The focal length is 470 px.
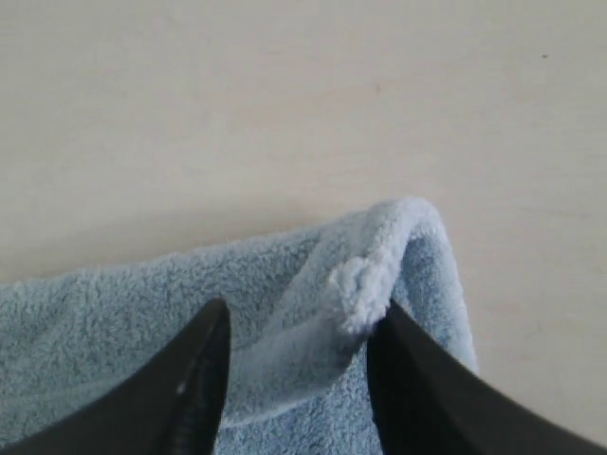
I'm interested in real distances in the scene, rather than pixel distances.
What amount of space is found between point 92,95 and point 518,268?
0.182 metres

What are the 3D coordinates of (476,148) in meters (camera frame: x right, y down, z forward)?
(0.062, -0.021, 0.167)

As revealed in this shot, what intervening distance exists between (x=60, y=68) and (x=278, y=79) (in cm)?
10.1

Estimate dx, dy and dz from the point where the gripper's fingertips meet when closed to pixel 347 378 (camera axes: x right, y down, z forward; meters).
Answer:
(0.015, 0.024, 0.032)

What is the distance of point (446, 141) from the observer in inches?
6.69

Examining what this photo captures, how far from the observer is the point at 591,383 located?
14.5 centimetres

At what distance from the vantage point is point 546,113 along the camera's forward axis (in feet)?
0.543

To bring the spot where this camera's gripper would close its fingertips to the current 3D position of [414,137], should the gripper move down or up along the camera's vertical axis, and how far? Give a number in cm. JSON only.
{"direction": "up", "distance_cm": 5.7}

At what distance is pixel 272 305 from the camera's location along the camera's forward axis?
0.153 metres

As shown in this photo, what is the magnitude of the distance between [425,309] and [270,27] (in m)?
0.127

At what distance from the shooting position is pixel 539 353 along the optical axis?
0.150 meters

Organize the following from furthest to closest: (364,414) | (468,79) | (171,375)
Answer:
1. (468,79)
2. (364,414)
3. (171,375)

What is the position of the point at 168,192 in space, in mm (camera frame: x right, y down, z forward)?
(-53, -6, 186)

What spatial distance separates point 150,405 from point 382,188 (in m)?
0.118

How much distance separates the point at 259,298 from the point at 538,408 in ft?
0.307

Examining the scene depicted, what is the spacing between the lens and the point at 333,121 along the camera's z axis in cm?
18.0

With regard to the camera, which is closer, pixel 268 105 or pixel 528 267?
pixel 528 267

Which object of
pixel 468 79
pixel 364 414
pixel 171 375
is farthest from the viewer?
pixel 468 79

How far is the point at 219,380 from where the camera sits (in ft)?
0.336

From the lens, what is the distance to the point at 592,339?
5.82 inches

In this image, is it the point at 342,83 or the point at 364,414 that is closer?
the point at 364,414

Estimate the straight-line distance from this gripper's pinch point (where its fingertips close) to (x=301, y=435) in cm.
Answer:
5.3

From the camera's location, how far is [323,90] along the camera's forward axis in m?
0.183

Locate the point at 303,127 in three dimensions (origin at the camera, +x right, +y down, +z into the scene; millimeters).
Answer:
(1, -31, 182)

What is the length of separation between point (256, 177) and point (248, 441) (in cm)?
9.2

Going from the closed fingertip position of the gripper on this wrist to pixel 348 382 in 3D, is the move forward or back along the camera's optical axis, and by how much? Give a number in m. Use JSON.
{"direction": "forward", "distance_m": 0.032}

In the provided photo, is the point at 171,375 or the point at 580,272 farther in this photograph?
the point at 580,272
